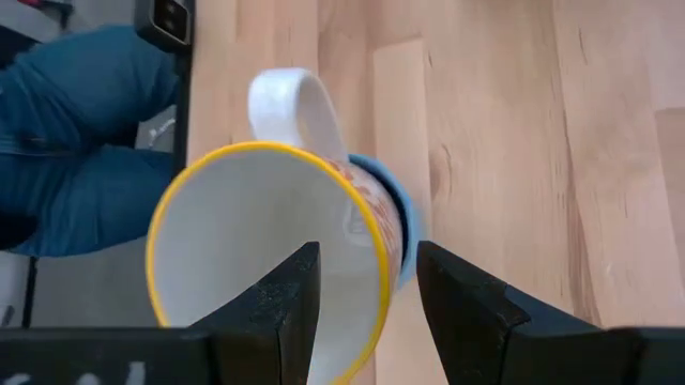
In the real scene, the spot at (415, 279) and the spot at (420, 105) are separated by 0.134 meters, point to point.
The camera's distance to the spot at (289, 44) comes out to 0.325 meters.
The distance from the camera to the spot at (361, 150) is 0.283 meters.
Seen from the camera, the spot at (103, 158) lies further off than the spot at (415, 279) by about 0.374 meters.
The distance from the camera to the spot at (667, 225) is 0.204 meters.
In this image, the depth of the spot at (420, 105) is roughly 0.270 meters.
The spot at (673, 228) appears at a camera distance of 0.203 meters.
